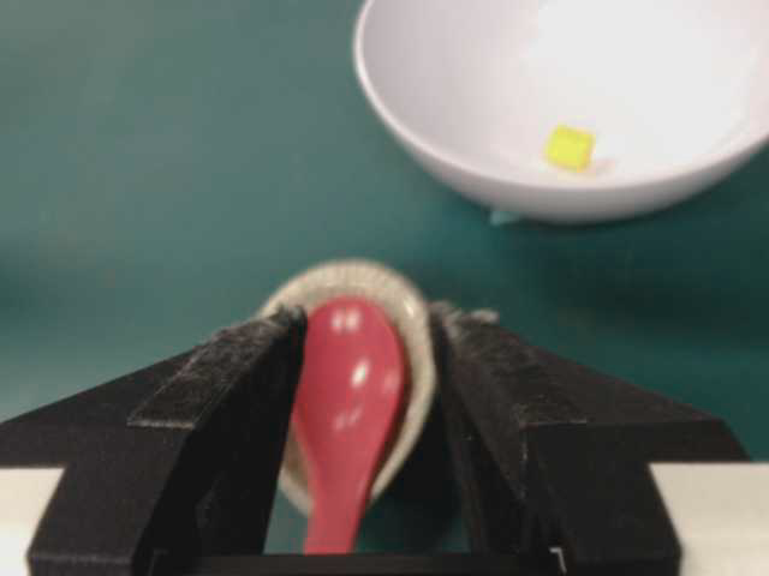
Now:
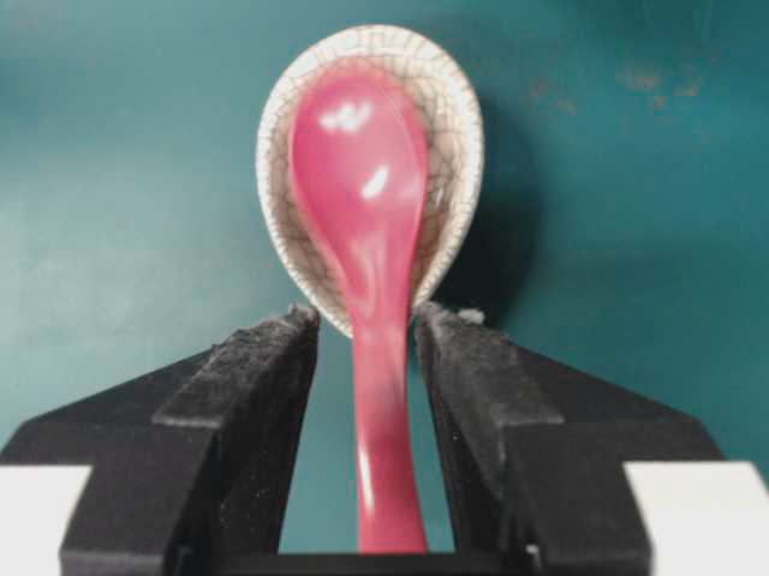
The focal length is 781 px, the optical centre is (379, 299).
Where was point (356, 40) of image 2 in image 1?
[335, 273]
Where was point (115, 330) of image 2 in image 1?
hidden
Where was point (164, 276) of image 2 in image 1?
hidden
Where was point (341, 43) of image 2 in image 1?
[323, 275]
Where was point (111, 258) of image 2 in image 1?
hidden
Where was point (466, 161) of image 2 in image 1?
[421, 372]
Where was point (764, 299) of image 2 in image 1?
hidden
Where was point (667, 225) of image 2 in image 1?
hidden
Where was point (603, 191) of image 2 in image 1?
hidden
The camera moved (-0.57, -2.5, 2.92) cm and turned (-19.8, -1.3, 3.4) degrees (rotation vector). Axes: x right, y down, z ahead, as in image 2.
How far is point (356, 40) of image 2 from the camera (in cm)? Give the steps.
In image 1: (335, 273)
Lens distortion: small
Without the rotation = (335, 273) rotated by (19.8, 1.3, -3.4) degrees = (340, -9)
Shift in y = -9 − 40 = -49 px
Pixels from centre = -9 − 299 = -308 px
Depth = (focal length × move down − pixels from centre × move ahead) ÷ shift = (781 × (-2.5) − (-308) × 2.92) ÷ (-49) = (-1952.5 − (-899.36)) ÷ (-49) = -1053.14 ÷ (-49) = 21.5 cm
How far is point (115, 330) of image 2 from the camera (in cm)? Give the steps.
In image 1: hidden, so can't triangulate
Depth by eye ≈ 24.3 cm
